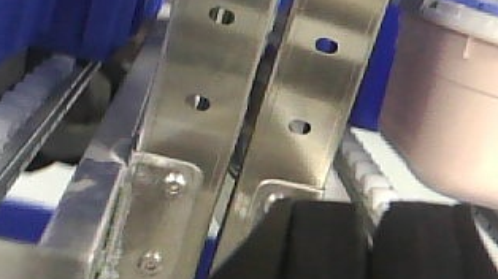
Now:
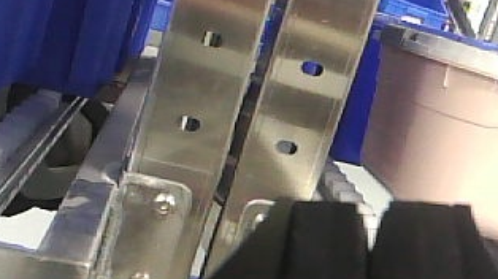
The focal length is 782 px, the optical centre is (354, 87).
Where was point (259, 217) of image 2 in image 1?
[270, 201]
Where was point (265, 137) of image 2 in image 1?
[279, 113]
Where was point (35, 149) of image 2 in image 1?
[48, 118]
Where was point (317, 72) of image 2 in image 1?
[332, 49]
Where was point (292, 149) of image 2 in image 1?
[305, 129]
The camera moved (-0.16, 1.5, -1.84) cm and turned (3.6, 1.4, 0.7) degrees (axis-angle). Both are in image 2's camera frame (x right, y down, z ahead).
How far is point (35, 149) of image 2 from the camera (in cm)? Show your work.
In image 1: (48, 118)
Lens distortion: small
Corrected for the turn = (48, 118) rotated by (-3.6, -1.4, -0.7) degrees = (25, 172)
Disparity in y = 172 - 149 = 23 px
Pixels from centre = 172 - 87 = 85 px
Depth = (focal length * move down - pixels from centre * move ahead) / disparity = (782 * 1.5 - 85 * (-1.84)) / 23 = (1173 - (-156.4)) / 23 = 1329.4 / 23 = 57.8 cm
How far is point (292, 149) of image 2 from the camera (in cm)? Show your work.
In image 1: (305, 129)
Lens distortion: small
Corrected for the turn = (305, 129) rotated by (-3.6, -1.4, -0.7) degrees = (286, 179)
Disparity in y = 179 - 149 = 30 px
Pixels from centre = 179 - 87 = 92 px
Depth = (focal length * move down - pixels from centre * move ahead) / disparity = (782 * 1.5 - 92 * (-1.84)) / 30 = (1173 - (-169.28)) / 30 = 1342.28 / 30 = 44.7 cm
